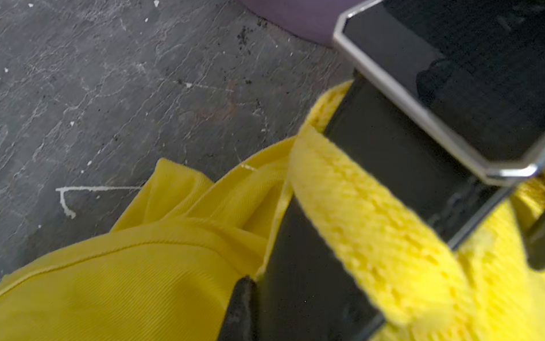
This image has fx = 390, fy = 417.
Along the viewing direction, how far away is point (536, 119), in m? 0.057
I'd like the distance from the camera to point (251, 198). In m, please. 0.241
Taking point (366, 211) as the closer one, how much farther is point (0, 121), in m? 0.236
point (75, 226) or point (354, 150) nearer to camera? point (354, 150)
